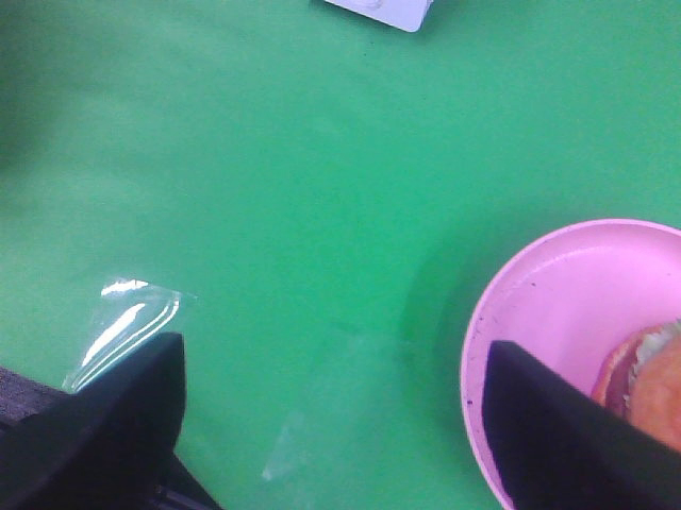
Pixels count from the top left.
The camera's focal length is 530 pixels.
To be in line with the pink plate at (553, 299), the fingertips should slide 5.7 inches to the right.
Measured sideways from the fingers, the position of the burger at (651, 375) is 6.3 inches to the right.
